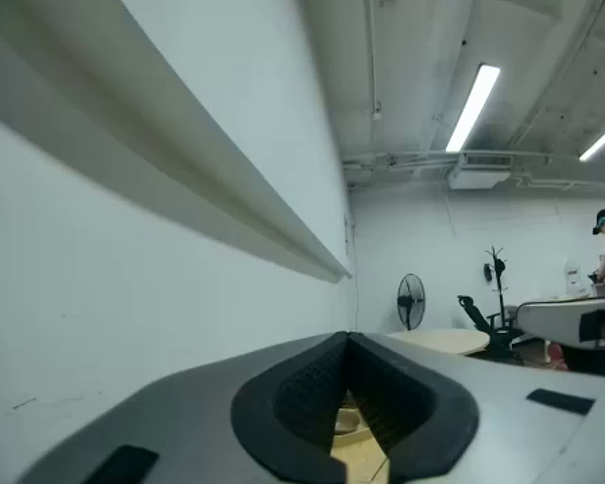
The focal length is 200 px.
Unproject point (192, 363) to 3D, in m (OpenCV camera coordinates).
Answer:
(-0.273, 0.288, 0.434)

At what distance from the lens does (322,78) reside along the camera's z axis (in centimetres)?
158.9

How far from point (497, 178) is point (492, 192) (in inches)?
20.95

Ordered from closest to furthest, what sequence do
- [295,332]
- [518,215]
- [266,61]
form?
[266,61], [295,332], [518,215]

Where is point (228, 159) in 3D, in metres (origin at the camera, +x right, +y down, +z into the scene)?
(-0.177, -0.190, 0.455)

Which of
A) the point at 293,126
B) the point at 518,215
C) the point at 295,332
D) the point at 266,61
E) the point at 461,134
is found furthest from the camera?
the point at 518,215

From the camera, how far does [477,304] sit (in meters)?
2.464

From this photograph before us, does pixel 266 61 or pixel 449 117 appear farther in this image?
pixel 449 117

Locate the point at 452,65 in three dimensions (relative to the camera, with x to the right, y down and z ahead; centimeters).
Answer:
(136.5, -174.0, 123.8)

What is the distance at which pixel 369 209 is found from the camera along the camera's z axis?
11.450 feet

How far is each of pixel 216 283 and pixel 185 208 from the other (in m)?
0.220

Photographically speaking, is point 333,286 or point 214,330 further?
point 333,286

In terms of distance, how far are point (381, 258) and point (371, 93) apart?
2.414m

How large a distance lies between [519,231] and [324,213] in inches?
156.02

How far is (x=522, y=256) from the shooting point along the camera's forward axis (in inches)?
92.20

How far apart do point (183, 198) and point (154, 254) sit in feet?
0.496

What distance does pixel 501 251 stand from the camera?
8.232ft

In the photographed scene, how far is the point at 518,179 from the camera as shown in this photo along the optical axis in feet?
8.525

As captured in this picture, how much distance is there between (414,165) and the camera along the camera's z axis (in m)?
2.751

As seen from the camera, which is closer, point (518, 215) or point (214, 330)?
point (214, 330)

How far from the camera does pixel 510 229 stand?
253.0 centimetres

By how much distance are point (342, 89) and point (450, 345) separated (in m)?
2.409

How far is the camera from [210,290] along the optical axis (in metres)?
0.540
